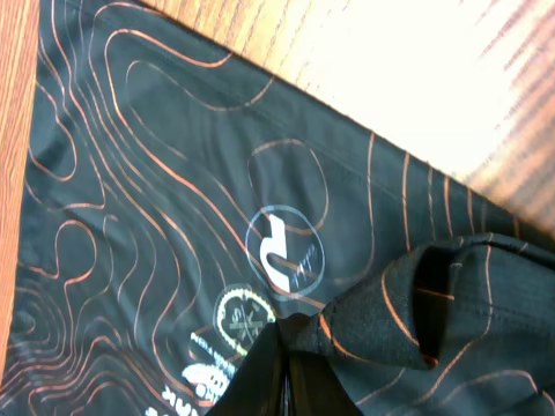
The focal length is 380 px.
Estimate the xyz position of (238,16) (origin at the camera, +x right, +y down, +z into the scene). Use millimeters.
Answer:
(-17, -85, 166)

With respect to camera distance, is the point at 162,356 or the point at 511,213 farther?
the point at 162,356

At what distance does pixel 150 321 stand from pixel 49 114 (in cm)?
15.1

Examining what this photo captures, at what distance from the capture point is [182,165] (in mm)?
202

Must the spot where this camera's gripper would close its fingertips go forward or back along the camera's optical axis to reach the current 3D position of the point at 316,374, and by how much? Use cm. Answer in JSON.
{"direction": "back", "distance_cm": 3.0}

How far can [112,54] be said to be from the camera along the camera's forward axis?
208 millimetres

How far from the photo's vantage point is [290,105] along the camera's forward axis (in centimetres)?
16.3

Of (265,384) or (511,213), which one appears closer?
(265,384)

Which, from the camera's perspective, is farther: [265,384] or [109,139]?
[109,139]

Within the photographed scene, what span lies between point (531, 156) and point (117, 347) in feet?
0.910

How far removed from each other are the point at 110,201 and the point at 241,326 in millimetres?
115

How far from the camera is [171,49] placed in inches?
7.37

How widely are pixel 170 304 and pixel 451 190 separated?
175 millimetres

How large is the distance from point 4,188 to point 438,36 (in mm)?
330

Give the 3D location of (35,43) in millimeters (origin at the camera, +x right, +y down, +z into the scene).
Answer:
(-154, -105, 239)

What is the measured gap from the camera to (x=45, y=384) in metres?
0.347

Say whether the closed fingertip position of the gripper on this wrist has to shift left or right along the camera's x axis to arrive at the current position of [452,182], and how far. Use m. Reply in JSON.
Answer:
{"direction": "right", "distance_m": 0.063}

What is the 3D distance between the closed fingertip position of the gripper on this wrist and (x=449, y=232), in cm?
8.3

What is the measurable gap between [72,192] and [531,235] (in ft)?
0.866

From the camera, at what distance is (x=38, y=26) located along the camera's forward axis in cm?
23.4

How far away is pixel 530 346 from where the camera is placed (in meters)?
0.133

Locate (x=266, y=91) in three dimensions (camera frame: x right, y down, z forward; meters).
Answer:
(-0.005, -0.052, 0.167)

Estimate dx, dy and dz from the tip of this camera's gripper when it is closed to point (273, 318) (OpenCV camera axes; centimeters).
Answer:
(-0.4, 2.3, 9.9)

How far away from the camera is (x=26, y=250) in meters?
0.299

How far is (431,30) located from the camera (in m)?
0.130

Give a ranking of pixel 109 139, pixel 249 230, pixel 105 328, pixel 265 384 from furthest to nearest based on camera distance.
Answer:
pixel 105 328 > pixel 109 139 > pixel 249 230 > pixel 265 384

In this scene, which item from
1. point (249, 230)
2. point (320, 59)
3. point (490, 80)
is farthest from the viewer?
point (249, 230)
